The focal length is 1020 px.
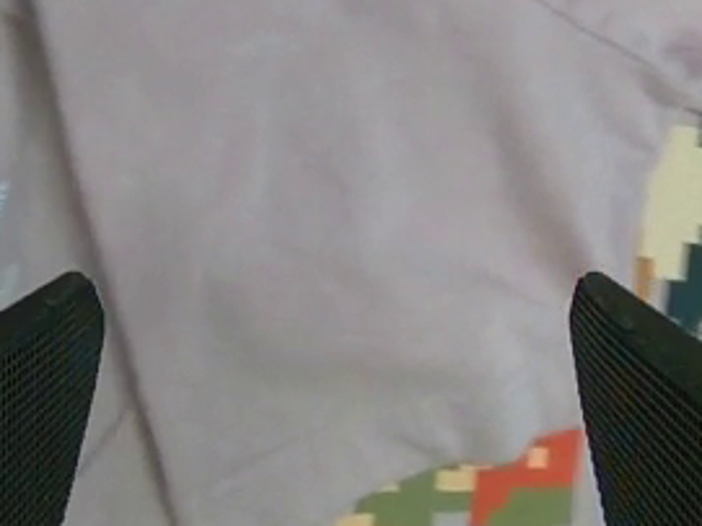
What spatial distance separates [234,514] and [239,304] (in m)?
0.062

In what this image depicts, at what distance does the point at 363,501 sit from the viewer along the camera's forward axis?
31.9cm

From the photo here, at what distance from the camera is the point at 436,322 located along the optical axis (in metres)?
0.317

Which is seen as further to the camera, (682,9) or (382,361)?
(682,9)

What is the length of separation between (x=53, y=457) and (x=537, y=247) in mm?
223

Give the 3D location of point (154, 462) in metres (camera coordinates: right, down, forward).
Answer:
(-0.054, 0.054, 0.286)

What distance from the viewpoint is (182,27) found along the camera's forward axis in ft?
0.871

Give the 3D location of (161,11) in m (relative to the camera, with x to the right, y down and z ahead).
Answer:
(-0.050, -0.066, 0.262)

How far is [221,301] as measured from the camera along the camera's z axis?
28.2 cm

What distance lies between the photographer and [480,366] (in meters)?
0.326

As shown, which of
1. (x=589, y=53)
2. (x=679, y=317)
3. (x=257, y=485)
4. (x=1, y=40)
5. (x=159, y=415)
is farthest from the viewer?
(x=679, y=317)

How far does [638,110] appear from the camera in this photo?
340 mm

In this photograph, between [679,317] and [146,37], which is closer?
[146,37]

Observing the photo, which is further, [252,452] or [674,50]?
[674,50]

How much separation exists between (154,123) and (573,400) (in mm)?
172

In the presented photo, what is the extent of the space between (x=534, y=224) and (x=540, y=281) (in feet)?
0.064

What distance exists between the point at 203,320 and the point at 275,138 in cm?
5.4

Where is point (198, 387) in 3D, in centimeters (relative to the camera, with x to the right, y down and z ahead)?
(-4.2, 3.4, 28.3)

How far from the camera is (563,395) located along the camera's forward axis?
0.344 m

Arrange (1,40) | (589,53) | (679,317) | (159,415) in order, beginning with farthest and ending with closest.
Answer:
(679,317) → (589,53) → (159,415) → (1,40)

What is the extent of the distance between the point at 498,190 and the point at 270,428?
10.1 cm

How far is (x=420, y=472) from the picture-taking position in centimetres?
32.6

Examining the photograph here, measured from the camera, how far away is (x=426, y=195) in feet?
1.004
